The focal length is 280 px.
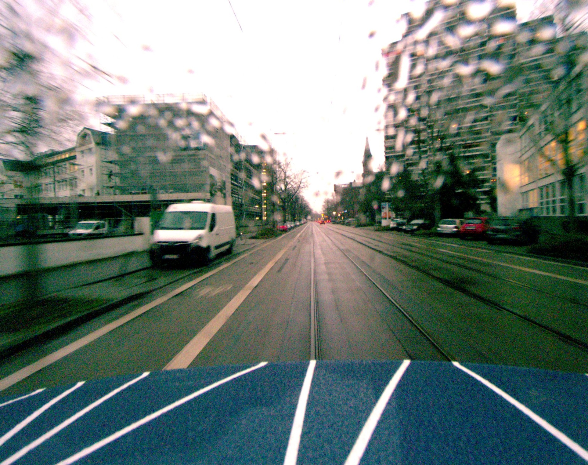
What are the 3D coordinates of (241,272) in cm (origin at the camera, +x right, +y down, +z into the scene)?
(-174, 132, 960)

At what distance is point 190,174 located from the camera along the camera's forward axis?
46394 mm

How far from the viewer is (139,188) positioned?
45382 mm

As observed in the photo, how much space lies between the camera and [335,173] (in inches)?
938

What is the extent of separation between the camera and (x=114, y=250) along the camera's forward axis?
515 inches

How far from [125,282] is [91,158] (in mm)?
59169

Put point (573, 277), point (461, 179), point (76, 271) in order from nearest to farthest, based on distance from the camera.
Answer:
point (573, 277) < point (76, 271) < point (461, 179)

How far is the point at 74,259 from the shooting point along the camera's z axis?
1104cm

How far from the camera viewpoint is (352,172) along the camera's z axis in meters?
23.7

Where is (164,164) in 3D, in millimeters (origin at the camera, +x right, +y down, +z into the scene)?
(-21104, -11189, 46792)

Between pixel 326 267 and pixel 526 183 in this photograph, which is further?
pixel 526 183

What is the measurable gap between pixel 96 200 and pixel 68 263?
3768 cm

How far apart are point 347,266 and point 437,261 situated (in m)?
3.47

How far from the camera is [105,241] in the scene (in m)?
12.5

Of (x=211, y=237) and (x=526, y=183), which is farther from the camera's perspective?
(x=526, y=183)

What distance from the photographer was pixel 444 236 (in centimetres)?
2160

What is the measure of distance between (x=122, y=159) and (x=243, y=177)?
25.0 meters

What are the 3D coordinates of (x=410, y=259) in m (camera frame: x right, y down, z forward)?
(4.65, 1.04, 10.72)

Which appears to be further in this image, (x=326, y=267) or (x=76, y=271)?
(x=76, y=271)

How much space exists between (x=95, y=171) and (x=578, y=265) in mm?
66833

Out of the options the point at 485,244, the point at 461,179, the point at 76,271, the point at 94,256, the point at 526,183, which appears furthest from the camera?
the point at 526,183

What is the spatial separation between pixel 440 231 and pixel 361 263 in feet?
43.6

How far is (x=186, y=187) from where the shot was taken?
4499cm
